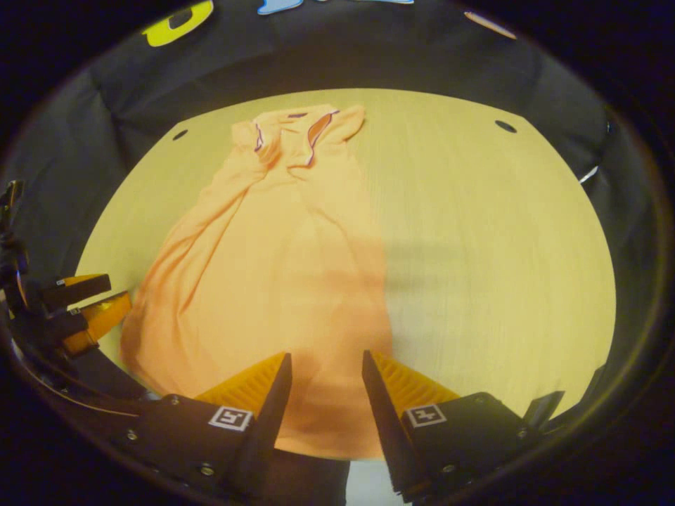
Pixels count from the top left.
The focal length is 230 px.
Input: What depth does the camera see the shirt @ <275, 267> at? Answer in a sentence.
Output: It's 21.8 centimeters away.
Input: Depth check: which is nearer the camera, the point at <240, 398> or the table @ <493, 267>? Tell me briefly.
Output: The point at <240, 398>, by the look of it.
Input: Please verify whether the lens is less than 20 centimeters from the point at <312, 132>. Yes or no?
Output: no
